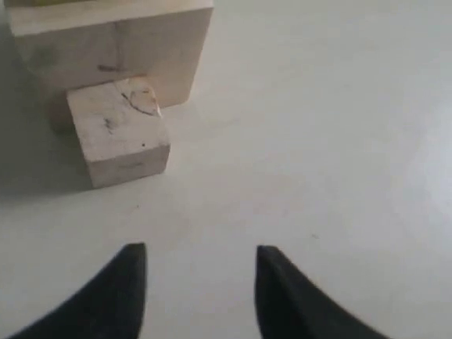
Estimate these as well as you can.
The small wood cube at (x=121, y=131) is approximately 3.8cm in width.
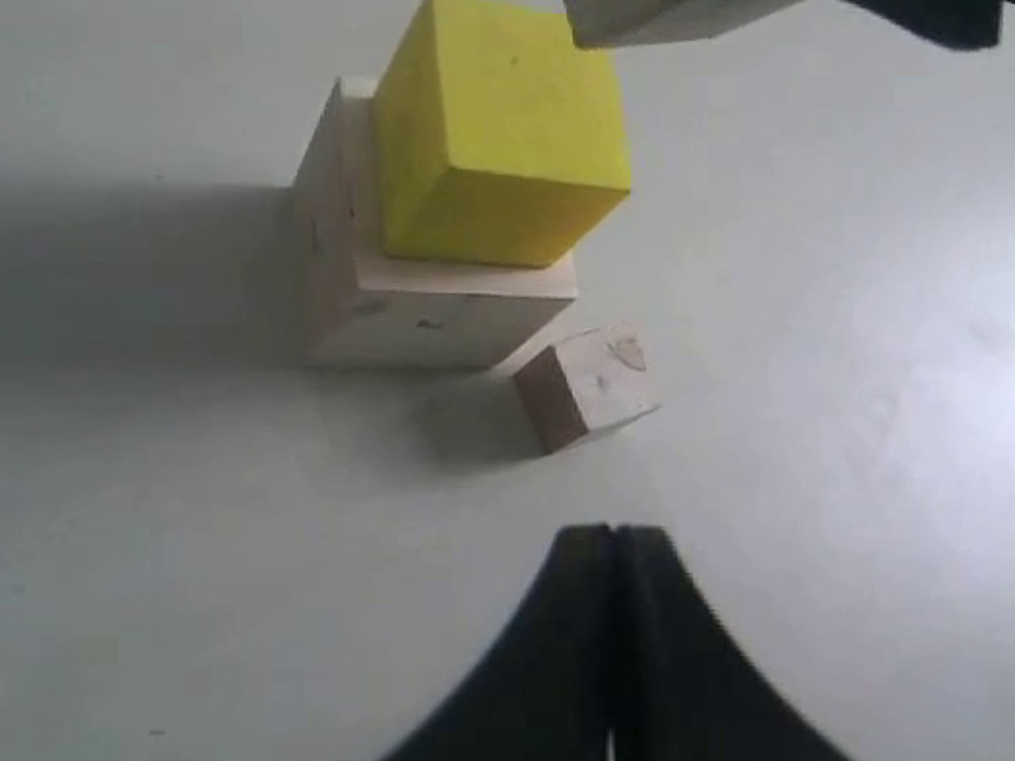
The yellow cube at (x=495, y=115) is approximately 8.5cm in width.
